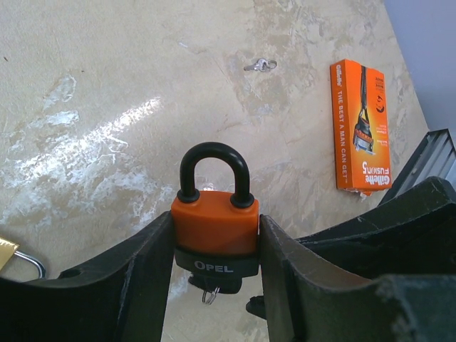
> How wide do my fingers need to spread to hold the orange-bodied padlock at (216, 222)? Answer in a sentence.
That'd be about 0.041 m.
> Where along the depth axis is the orange-bodied padlock at (216, 222), counting from the camera? Answer in a sentence.
It's 0.127 m away.
